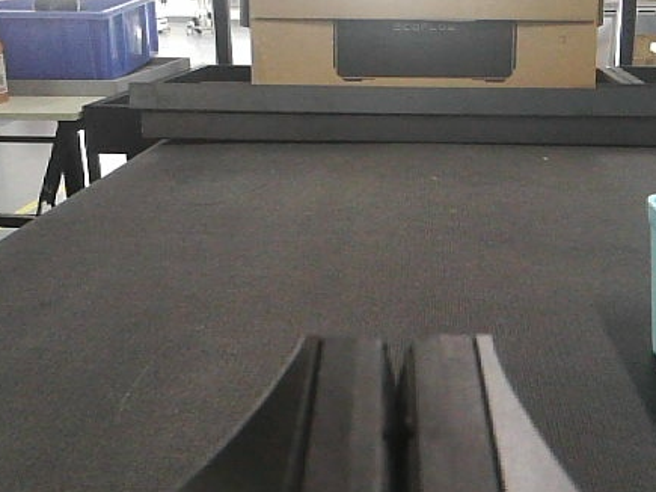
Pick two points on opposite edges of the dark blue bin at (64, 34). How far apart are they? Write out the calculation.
Actual size ≈ 14.1 cm
Endpoints: (64, 9), (64, 79)
Apparent size = 79 − 9 = 70 px
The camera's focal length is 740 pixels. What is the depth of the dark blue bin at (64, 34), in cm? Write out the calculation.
Distance = focal length × actual size ÷ apparent size = 740 × 14.1 ÷ 70 = 149.1 cm
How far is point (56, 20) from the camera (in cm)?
150.8
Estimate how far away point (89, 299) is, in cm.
55.5
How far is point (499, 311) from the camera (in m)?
0.531
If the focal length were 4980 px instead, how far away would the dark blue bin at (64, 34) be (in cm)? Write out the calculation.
Distance = focal length × actual size ÷ apparent size = 4980 × 14.1 ÷ 70 = 1003.1 cm
